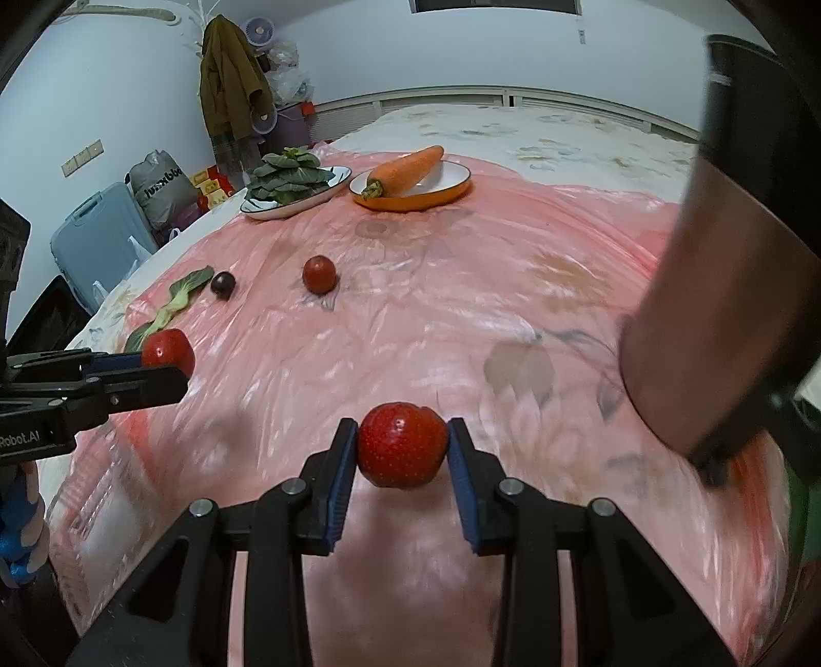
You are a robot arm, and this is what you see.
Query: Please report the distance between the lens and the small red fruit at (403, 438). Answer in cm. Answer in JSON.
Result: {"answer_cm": 10.2}
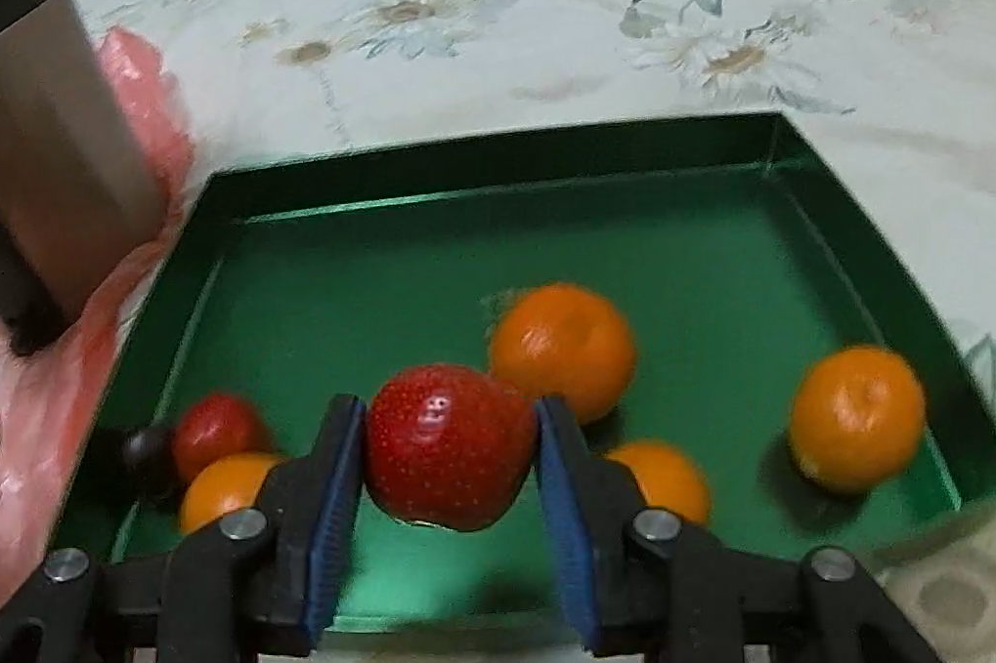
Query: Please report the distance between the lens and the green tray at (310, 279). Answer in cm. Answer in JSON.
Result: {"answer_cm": 26.6}
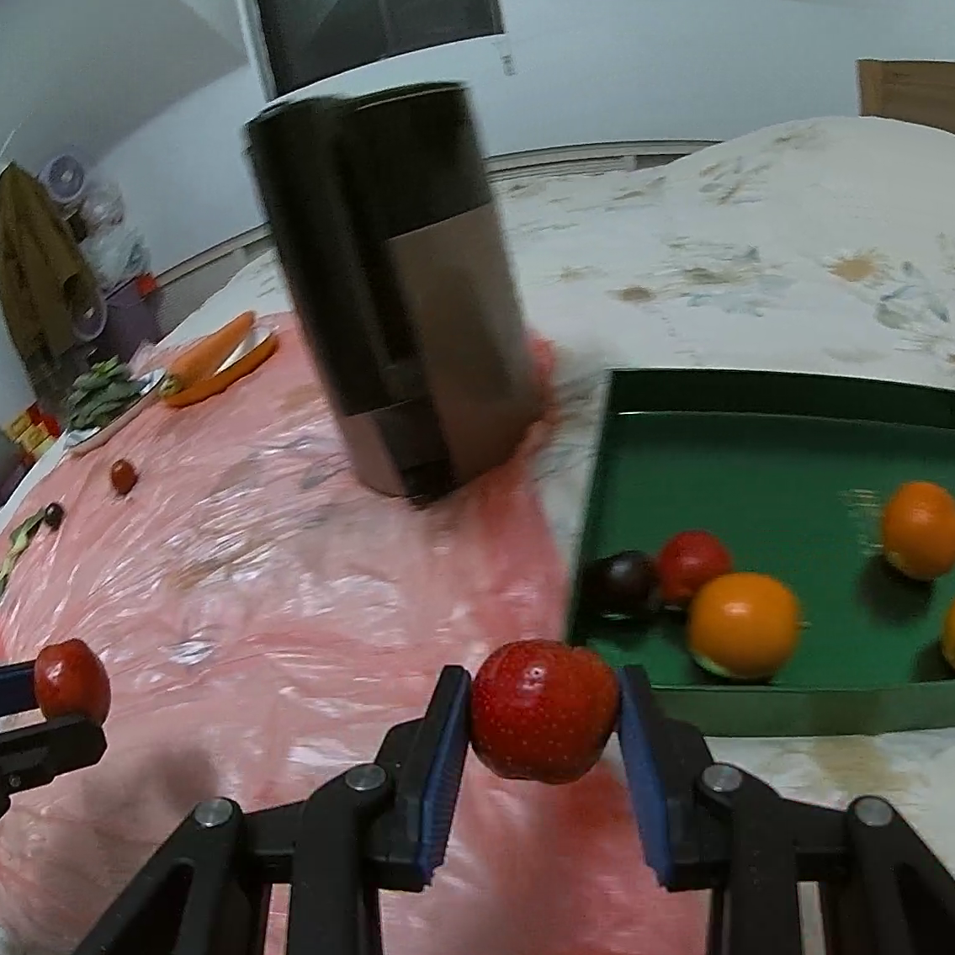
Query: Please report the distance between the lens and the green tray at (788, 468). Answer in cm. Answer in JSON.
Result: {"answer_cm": 26.6}
